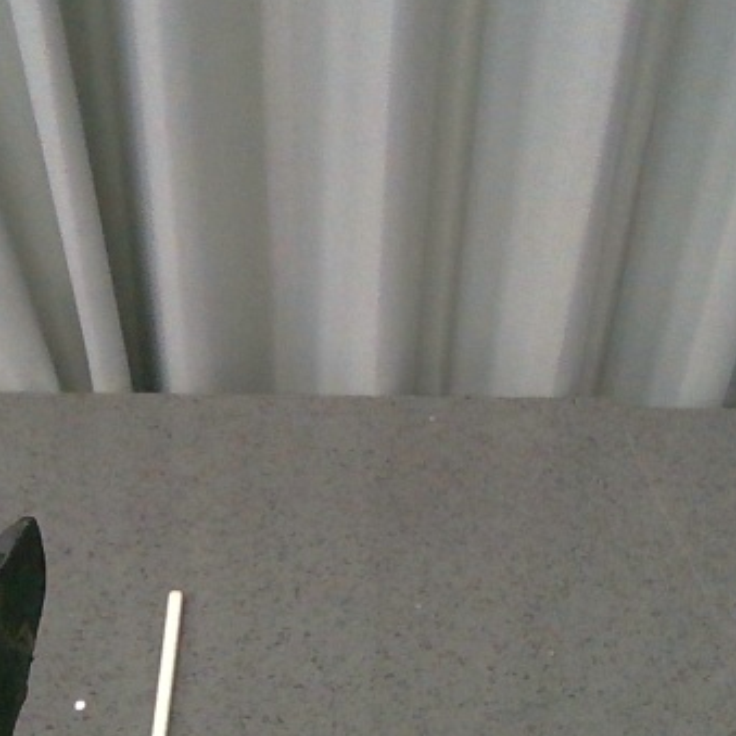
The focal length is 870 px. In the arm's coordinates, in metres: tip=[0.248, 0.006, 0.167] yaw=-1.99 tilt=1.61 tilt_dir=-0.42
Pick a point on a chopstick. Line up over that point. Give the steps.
Chopstick: pixel (157, 724)
Where the gripper would land: below the image
Offset right in the image ≈ -0.086 m
Offset up in the image ≈ 0.195 m
Image right, in the arm's axes = (cos(yaw), sin(yaw)) = (cos(-1.99), sin(-1.99)) = (-0.407, -0.913)
Image up, in the arm's axes = (-sin(yaw), cos(yaw)) = (0.913, -0.407)
Move = offset right * image right + offset up * image up = -0.086 * (-0.407, -0.913) + 0.195 * (0.913, -0.407) = (0.213, -0.001) m
Goal = tip + move = (0.248, 0.006) + (0.213, -0.001) = (0.461, 0.005) m
Distance to move = sqrt(0.213^2 + (-0.001)^2) = 0.213 m
Lined up before moving (within 0.02 m)? 0.213 >= 0.02, so no
